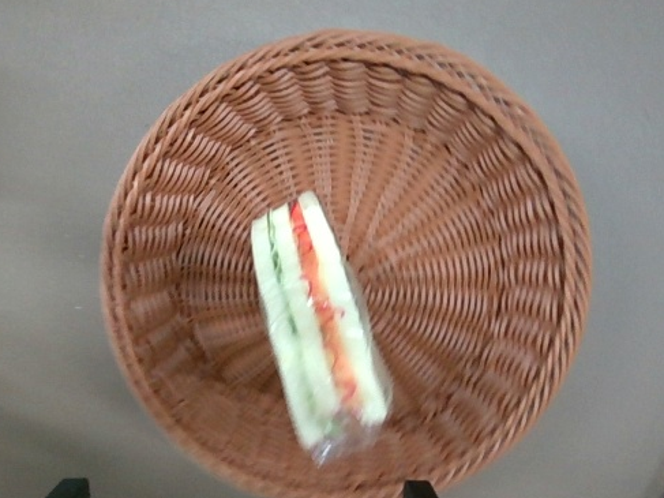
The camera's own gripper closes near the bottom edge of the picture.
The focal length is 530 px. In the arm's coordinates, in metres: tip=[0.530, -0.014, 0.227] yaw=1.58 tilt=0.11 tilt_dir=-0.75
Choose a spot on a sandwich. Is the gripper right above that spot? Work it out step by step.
Sandwich: at (321, 332)
Going straight down, the gripper lands at: (282, 361)
Gap right in the image ≈ 0.020 m
Gap up in the image ≈ 0.016 m
Image right, in the arm's axes = (cos(yaw), sin(yaw)) = (cos(1.58), sin(1.58)) = (-0.009, 1.000)
Image up, in the arm's axes = (-sin(yaw), cos(yaw)) = (-1.000, -0.009)
Move = gap right × image right + gap up × image up = 0.020 × (-0.009, 1.000) + 0.016 × (-1.000, -0.009) = (-0.016, 0.020) m
New position = tip + move = (0.530, -0.014) + (-0.016, 0.020) = (0.514, 0.006) m
Distance to move = √((-0.016)² + 0.020²) = 0.026 m
Lined up (within 0.02 m)? 0.026 ≥ 0.02, so no
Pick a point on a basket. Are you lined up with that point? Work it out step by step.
Basket: at (491, 203)
Going straight down, the gripper lands at: (282, 361)
Gap right in the image ≈ 0.128 m
Gap up in the image ≈ 0.078 m
Image right, in the arm's axes = (cos(yaw), sin(yaw)) = (cos(1.58), sin(1.58)) = (-0.009, 1.000)
Image up, in the arm's axes = (-sin(yaw), cos(yaw)) = (-1.000, -0.009)
Move = gap right × image right + gap up × image up = 0.128 × (-0.009, 1.000) + 0.078 × (-1.000, -0.009) = (-0.079, 0.127) m
New position = tip + move = (0.530, -0.014) + (-0.079, 0.127) = (0.451, 0.113) m
Distance to move = √((-0.079)² + 0.127²) = 0.150 m
Lined up (within 0.02 m)? 0.150 ≥ 0.02, so no
